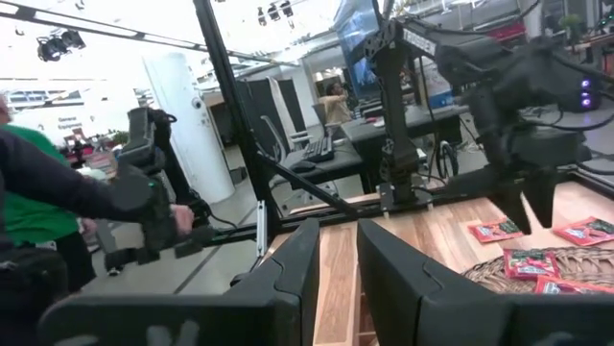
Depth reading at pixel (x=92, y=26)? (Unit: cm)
333.9 cm.
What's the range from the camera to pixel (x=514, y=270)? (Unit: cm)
46.8 cm.
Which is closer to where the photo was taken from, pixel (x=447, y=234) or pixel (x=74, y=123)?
Pixel (x=447, y=234).
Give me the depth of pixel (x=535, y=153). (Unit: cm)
39.4 cm.
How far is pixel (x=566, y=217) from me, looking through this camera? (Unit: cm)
56.8 cm.
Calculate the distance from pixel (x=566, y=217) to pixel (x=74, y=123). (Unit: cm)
506.6 cm.
